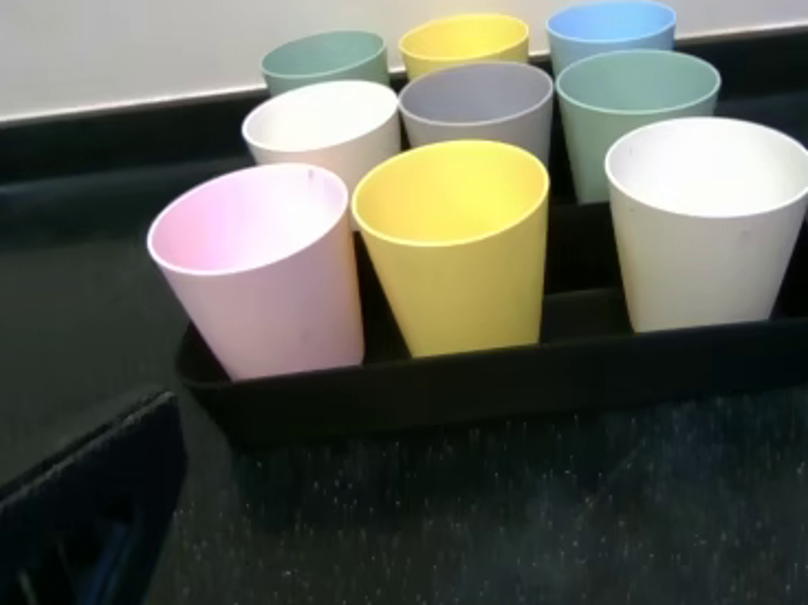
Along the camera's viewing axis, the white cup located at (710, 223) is 0.24 meters out.
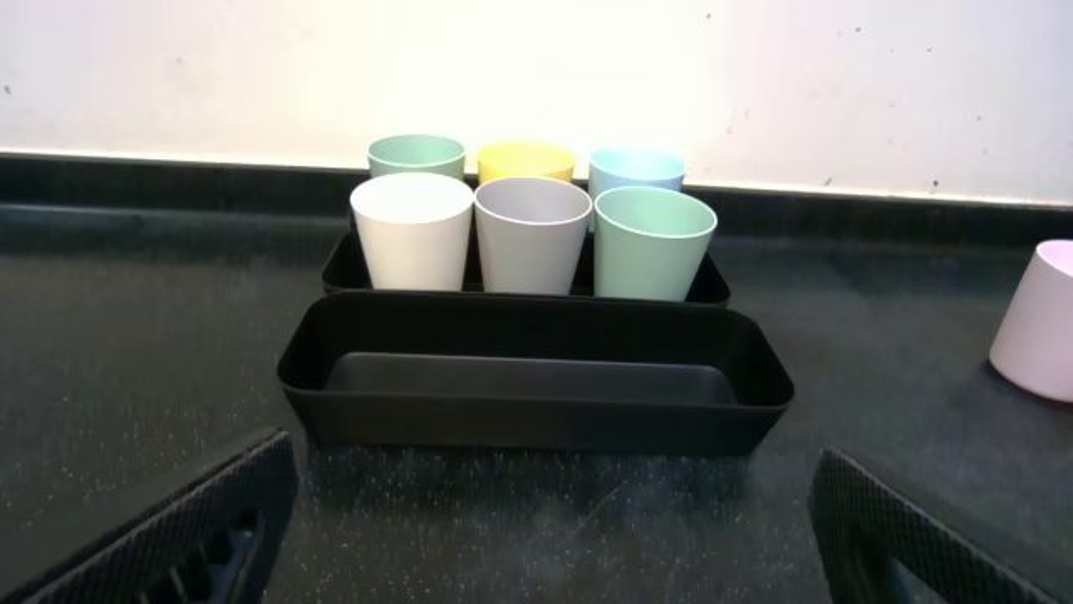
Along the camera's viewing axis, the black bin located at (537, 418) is 0.27 meters out.
